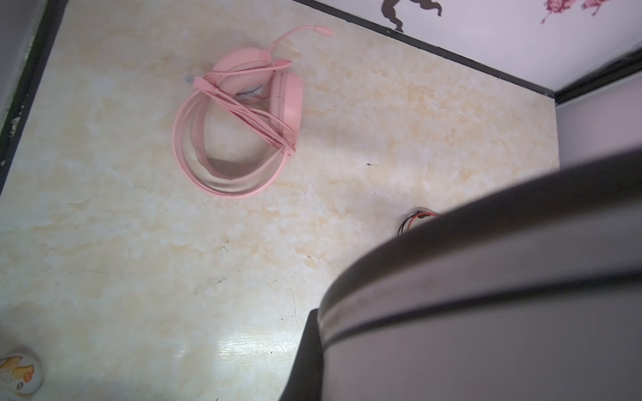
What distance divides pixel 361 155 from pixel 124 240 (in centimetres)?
41.2

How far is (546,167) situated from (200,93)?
826mm

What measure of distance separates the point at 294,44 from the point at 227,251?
1.268ft

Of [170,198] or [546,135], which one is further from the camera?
[546,135]

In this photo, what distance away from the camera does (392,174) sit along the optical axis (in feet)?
1.589

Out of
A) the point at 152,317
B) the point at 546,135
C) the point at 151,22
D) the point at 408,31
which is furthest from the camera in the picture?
the point at 546,135

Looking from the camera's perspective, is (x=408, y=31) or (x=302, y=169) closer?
(x=302, y=169)

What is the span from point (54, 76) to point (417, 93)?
644 mm

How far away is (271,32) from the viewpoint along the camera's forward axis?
44.9 cm

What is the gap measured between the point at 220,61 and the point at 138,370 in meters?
0.424

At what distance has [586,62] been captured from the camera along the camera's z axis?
58.4 centimetres

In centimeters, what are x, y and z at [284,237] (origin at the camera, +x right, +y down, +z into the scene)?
(-6.2, 5.8, 41.7)

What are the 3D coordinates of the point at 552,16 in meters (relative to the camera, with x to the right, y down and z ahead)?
(0.512, -0.381, 0.485)

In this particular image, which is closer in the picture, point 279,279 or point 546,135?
point 279,279

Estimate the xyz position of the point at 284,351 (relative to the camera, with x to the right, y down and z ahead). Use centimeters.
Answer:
(-5.9, 23.0, 39.9)

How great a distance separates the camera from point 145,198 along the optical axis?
0.370 meters

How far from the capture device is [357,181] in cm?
46.2

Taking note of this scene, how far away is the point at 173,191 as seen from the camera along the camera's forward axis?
1.247 ft

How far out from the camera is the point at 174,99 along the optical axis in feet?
1.291

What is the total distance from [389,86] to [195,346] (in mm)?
573

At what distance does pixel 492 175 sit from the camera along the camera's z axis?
21.80 inches

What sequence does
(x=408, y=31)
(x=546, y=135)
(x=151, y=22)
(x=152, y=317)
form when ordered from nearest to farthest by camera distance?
(x=152, y=317) → (x=151, y=22) → (x=408, y=31) → (x=546, y=135)

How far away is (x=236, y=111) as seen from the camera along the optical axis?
0.354 metres
